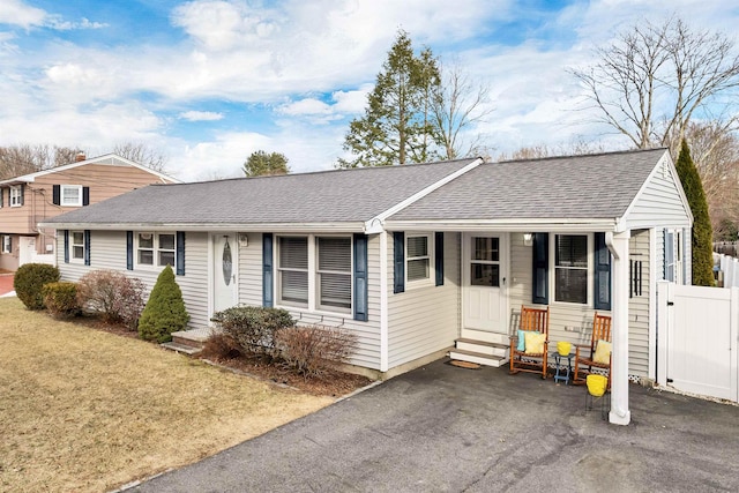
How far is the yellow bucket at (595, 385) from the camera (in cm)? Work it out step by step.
Opposite edges: (597, 374), (597, 397)
Actual size ≈ 31.2 cm
Apparent size = 397 − 374 = 23 px
Focal length ≈ 470 px
Distance = focal length × actual size ÷ apparent size = 470 × 31.2 ÷ 23 = 637.6 cm
